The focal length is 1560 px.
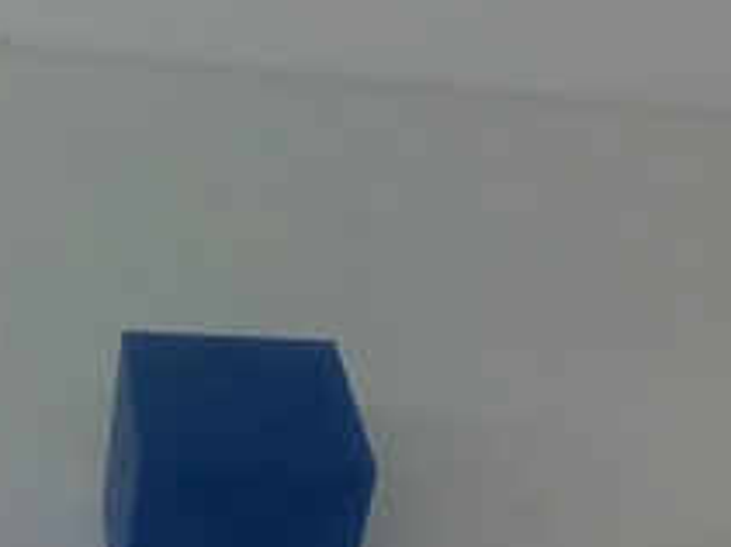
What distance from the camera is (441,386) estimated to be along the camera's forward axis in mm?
455

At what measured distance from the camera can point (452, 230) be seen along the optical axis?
54.4 cm

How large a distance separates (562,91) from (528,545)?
29.9cm

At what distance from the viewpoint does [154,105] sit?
599mm

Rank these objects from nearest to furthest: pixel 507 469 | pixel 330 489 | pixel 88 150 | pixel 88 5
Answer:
pixel 330 489 → pixel 507 469 → pixel 88 150 → pixel 88 5

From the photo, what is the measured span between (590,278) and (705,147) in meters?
0.136

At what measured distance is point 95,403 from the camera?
419 millimetres

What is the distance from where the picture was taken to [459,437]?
1.421ft

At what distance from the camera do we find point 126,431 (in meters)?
0.328

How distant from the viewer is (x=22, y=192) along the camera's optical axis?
1.711 ft

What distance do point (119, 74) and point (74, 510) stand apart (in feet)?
0.923

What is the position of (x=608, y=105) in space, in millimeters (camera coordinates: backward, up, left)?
(-663, 68, -97)

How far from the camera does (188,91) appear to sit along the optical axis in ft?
2.024

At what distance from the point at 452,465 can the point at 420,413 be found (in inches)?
0.95

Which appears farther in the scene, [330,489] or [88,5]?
[88,5]

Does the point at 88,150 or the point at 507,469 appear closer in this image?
the point at 507,469

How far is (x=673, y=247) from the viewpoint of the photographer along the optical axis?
0.558m

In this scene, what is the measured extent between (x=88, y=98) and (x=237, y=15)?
7.2 cm

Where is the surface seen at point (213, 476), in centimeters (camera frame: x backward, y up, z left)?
(-31.4, -4.1, 3.0)

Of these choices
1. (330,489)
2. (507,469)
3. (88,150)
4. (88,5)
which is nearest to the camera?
(330,489)

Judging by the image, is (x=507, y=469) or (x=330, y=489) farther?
(x=507, y=469)

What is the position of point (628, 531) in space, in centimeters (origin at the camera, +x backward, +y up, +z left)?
(-40.9, -6.5, -6.6)
